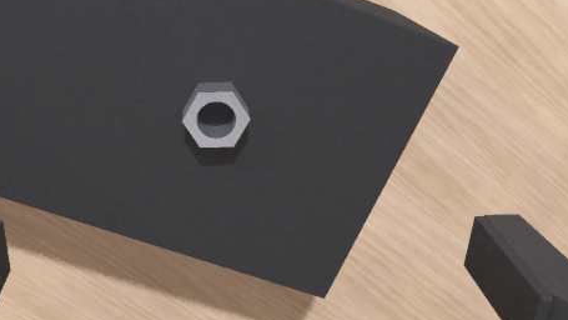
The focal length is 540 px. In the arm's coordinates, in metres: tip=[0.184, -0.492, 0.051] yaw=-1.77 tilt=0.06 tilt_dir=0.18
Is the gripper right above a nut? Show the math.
Nut: pixel (216, 133)
Going straight down, the gripper lands at: (226, 109)
Gap right in the picture ≈ -0.004 m
Gap up in the picture ≈ -0.006 m
Picture right, in the arm's axes = (cos(yaw), sin(yaw)) = (cos(-1.77), sin(-1.77)) = (-0.198, -0.980)
Picture up, in the arm's axes = (-sin(yaw), cos(yaw)) = (0.980, -0.198)
Move = gap right × picture right + gap up × picture up = -0.004 × (-0.198, -0.980) + (-0.006) × (0.980, -0.198) = (-0.005, 0.005) m
Target = tip + move = (0.184, -0.492) + (-0.005, 0.005) = (0.179, -0.487) m
Length of the move = √((-0.005)² + 0.005²) = 0.007 m
Lined up (within 0.02 m)? 0.007 < 0.02, so yes
